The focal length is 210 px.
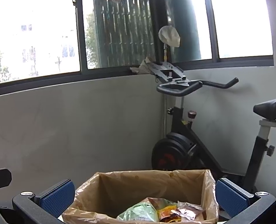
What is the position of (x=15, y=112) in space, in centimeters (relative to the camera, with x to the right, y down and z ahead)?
(-66.7, -1.0, 105.1)

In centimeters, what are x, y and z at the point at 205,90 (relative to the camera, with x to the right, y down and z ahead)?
(44.3, -14.5, 137.8)

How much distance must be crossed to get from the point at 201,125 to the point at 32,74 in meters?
1.183

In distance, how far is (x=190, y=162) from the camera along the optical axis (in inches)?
47.35

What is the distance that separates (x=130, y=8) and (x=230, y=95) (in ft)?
3.631

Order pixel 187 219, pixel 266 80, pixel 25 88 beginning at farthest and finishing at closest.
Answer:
1. pixel 25 88
2. pixel 266 80
3. pixel 187 219

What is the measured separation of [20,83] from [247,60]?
139.0cm

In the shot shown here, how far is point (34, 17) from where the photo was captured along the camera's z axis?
4.117 ft

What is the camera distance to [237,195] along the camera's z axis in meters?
0.093

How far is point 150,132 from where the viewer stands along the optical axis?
5.118 ft

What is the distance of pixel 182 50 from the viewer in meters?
1.691

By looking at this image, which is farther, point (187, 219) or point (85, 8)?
point (85, 8)

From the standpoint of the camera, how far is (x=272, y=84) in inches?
38.41

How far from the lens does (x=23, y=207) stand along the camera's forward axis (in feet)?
0.233

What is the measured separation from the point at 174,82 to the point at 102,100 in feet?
1.511

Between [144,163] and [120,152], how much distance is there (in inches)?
8.92

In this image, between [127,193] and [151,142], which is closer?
[127,193]

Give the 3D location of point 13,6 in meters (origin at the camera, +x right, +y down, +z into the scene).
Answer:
(-0.829, -0.723, 1.153)

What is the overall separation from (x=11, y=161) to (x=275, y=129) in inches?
57.13

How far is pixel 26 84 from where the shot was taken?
1.191 metres

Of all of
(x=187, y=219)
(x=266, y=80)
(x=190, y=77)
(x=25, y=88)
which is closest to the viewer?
(x=187, y=219)

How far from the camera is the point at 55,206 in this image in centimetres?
9.8
